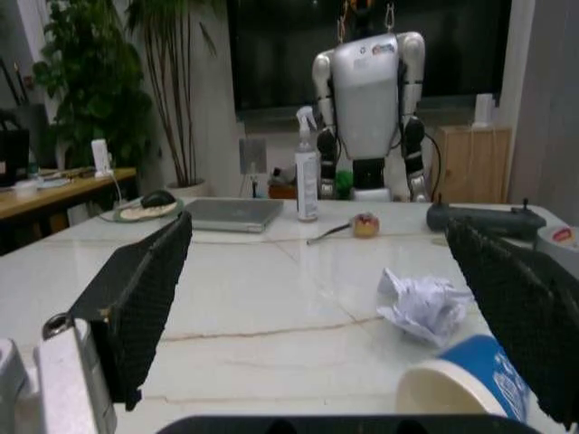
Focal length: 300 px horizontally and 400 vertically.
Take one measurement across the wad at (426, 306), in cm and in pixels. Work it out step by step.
Real size ≈ 13.4 cm
Edge pixels: (377, 288), (463, 320)
Apparent size = √((463 - 377)² + (320 - 288)²) = 92 px
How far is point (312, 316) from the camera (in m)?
0.444
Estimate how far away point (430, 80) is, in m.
1.989
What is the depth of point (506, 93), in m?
1.867
